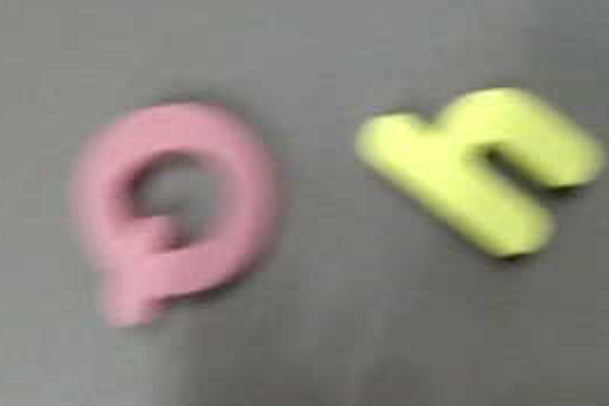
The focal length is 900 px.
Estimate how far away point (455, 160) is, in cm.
15.1
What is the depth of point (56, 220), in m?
0.162
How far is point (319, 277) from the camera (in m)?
0.159
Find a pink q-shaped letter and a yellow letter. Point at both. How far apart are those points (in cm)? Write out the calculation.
Pink q-shaped letter: at (174, 208), depth ≈ 16.0 cm
Yellow letter: at (480, 167), depth ≈ 15.7 cm
Offset in the image plane ≈ 5.5 cm
Depth offset = 16.0 - 15.7 = 0.3 cm
Distance = √(offset in the image plane² + depth offset²) = √(5.5² + 0.3²) = 5.5 cm
